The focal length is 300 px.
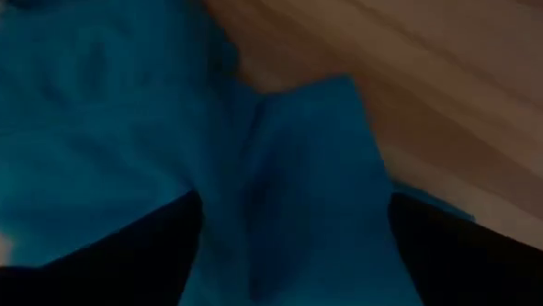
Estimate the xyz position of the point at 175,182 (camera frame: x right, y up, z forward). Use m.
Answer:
(-0.048, -0.015, 0.147)

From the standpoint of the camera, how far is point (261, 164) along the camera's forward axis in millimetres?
151

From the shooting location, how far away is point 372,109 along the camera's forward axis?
14.7 cm

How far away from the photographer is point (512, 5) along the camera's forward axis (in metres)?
0.139

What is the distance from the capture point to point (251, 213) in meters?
0.149

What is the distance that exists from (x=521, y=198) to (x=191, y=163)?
0.511ft

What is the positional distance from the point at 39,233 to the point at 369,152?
6.96 inches

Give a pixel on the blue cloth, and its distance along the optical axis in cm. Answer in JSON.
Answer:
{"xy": [293, 195], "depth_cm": 14.8}

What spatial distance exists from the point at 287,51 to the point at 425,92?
0.232ft

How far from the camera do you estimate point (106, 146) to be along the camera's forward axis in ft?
0.501

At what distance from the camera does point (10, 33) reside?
6.21 inches

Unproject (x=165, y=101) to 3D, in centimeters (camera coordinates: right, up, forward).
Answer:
(-5.2, 2.5, 14.6)

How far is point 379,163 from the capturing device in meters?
0.144

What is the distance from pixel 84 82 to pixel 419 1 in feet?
0.569

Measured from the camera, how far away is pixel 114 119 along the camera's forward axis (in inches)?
5.98
